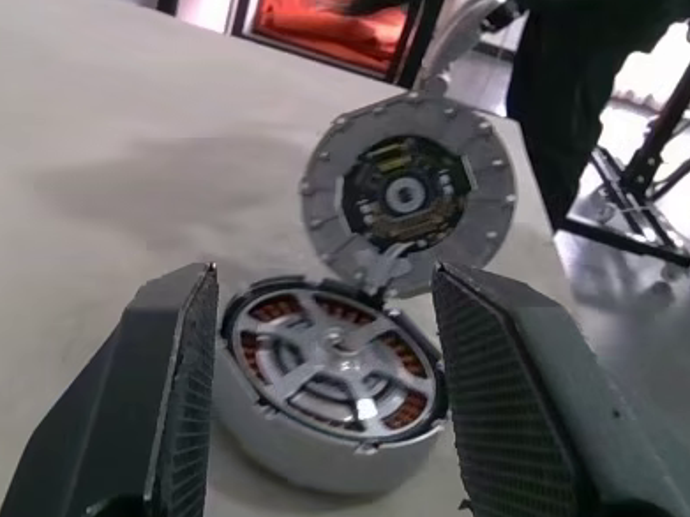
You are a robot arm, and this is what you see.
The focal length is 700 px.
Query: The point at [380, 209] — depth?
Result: 11.0in
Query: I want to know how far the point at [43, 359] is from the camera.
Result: 9.9in
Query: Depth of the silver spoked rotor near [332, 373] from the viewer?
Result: 9.8in
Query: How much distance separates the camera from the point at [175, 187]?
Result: 15.4in
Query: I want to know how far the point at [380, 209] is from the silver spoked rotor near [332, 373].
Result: 2.7in
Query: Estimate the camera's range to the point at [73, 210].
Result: 13.5in
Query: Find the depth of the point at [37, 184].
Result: 13.9in
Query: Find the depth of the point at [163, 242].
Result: 13.4in
